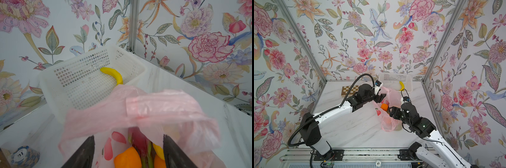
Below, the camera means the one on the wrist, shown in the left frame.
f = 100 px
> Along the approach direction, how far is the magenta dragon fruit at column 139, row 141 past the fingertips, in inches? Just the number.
5
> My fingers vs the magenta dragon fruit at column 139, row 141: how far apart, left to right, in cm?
right 3
